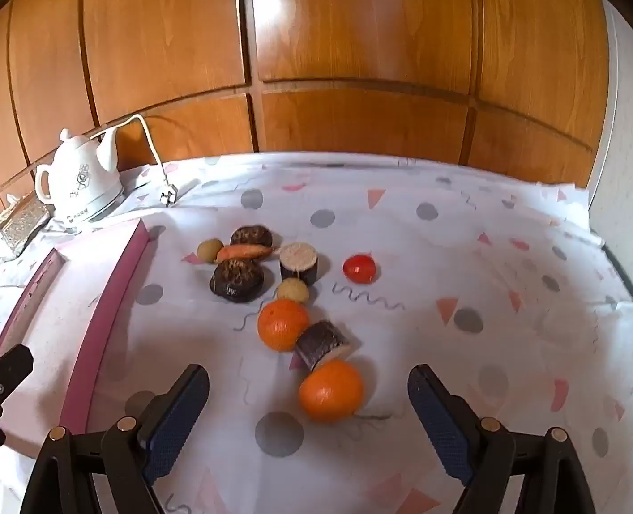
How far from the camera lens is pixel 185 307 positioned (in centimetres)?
22.6

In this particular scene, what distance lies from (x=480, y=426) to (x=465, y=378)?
0.134 meters

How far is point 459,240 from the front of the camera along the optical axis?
1.011 feet

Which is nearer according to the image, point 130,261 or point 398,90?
point 130,261

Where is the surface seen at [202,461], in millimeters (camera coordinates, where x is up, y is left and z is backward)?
(-124, 71, -124)

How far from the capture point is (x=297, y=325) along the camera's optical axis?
182 millimetres

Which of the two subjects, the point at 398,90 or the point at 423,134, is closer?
the point at 398,90

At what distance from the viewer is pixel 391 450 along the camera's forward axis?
0.439 ft

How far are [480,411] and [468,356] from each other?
0.048 m

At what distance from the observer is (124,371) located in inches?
6.64

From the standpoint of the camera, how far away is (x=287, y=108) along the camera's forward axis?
42.6cm

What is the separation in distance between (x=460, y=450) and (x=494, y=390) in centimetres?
14.7

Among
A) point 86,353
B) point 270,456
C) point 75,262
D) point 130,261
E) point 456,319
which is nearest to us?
point 270,456

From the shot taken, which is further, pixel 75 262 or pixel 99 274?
pixel 75 262

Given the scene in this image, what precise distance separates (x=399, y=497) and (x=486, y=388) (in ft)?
0.347

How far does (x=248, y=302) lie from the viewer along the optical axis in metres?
0.233

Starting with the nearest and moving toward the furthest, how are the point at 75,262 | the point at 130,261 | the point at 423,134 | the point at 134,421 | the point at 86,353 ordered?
the point at 134,421 → the point at 86,353 → the point at 130,261 → the point at 75,262 → the point at 423,134

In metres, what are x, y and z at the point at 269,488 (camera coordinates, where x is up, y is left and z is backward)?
(-0.131, 0.026, -0.115)

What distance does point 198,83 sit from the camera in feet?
1.279

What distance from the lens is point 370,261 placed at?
249 millimetres

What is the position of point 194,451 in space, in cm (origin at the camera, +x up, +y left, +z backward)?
(-12.0, 7.7, -12.9)

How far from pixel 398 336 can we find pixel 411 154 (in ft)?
1.211

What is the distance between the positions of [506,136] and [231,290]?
0.536m
